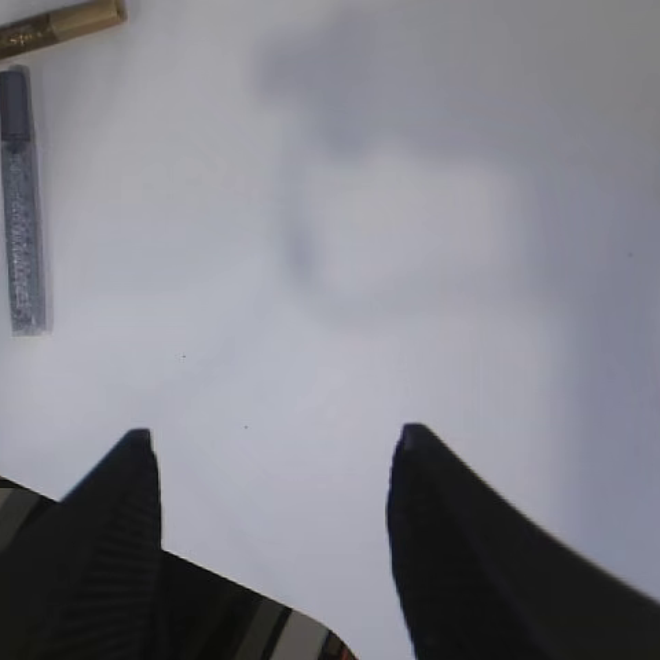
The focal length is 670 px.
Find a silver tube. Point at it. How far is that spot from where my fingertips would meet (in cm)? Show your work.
Where the fingertips would meet: pixel (270, 445), depth: about 12.1 cm
Silver tube: pixel (24, 219), depth: about 34.0 cm
Ahead = object depth - fingertip depth = 34.0 - 12.1 = 21.9 cm
Right of the fingertips: about -12.6 cm
Down from the fingertips: about -6.8 cm
Distance = sqrt(ahead^2 + right^2 + down^2) = sqrt(21.9^2 + (-12.6)^2 + (-6.8)^2) = 26.2 cm
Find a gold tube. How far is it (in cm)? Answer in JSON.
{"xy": [0, 44], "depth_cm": 32.9}
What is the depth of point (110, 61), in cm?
33.0
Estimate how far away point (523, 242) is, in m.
0.305
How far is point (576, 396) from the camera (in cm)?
31.0
